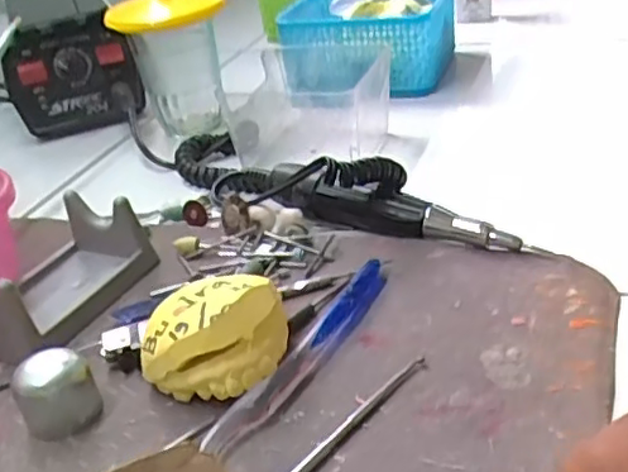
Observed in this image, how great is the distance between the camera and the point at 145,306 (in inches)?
14.94

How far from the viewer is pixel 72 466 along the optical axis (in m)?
0.295

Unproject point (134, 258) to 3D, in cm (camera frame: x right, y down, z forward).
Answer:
(-9.6, 1.3, 40.9)

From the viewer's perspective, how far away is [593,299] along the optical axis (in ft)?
1.106

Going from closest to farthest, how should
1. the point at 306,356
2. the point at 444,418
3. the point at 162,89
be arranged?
the point at 444,418 → the point at 306,356 → the point at 162,89

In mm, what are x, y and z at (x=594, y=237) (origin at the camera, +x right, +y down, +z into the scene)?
(348, 1, 903)

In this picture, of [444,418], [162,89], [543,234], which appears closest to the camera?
[444,418]

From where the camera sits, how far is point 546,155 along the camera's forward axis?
2.612ft

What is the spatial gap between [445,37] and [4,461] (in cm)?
48.2

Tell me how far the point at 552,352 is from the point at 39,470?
0.213 metres

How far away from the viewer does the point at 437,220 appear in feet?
1.297

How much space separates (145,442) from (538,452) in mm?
154

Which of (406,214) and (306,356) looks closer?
(306,356)

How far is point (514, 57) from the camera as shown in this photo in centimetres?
68.6

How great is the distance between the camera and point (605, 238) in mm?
909

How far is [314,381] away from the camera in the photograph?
31.4 centimetres

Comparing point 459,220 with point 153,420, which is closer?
point 153,420

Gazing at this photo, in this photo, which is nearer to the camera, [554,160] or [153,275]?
[153,275]

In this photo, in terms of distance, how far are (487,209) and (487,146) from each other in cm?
10.7

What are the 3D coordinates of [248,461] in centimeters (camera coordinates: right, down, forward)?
(-2.5, 8.5, 28.2)

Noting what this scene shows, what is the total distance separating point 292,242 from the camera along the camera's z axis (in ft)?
1.328

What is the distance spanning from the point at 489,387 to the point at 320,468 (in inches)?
3.00

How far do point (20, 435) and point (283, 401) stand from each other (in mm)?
110
